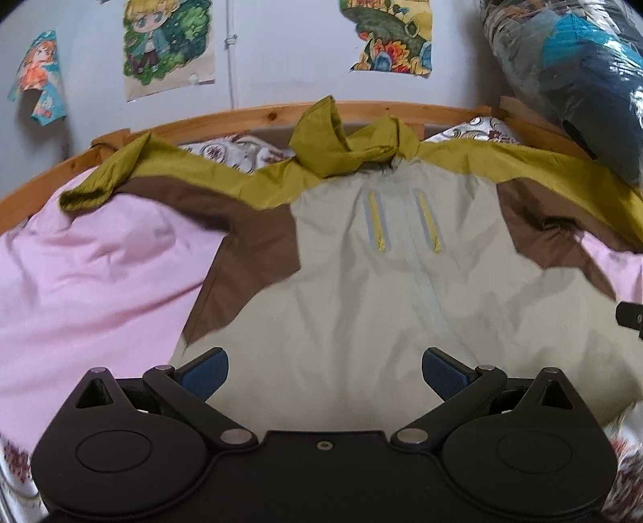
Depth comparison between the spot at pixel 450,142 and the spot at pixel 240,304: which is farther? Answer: spot at pixel 450,142
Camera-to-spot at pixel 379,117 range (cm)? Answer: 65.8
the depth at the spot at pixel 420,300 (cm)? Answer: 34.0
